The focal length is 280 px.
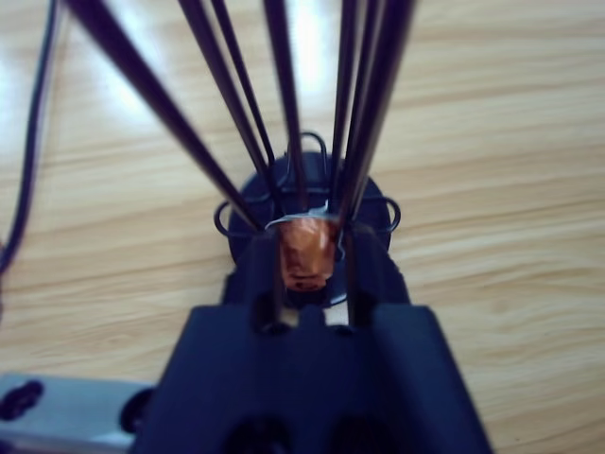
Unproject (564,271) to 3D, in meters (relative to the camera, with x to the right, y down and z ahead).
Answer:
(0.177, 0.022, 0.193)

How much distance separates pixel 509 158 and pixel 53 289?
34.0cm

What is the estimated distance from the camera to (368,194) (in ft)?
0.64

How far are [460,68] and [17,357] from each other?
0.39 meters

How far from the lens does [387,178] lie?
20.7 cm

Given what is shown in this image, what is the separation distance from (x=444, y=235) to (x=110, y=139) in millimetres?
258

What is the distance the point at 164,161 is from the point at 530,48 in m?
0.32

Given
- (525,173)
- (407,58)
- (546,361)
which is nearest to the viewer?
(546,361)

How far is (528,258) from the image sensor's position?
19.4cm

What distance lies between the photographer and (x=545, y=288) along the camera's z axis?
0.19 meters

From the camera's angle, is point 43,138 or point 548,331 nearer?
point 548,331

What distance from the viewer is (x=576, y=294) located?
18.9cm

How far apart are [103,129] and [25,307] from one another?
13.9cm

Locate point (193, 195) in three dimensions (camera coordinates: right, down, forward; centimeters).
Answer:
(-8.5, -3.3, 20.2)

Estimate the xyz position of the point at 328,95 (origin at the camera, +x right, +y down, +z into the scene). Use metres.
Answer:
(0.014, -0.115, 0.221)

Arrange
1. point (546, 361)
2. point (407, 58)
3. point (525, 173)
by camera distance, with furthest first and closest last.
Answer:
point (407, 58) → point (525, 173) → point (546, 361)

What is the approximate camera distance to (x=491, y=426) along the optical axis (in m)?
0.17

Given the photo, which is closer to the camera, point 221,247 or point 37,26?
point 221,247

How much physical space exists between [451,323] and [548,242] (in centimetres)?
9.4

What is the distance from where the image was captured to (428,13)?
0.785ft

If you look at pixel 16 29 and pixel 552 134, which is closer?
pixel 552 134

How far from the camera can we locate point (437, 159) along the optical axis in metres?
0.21

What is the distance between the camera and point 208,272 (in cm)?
19.1
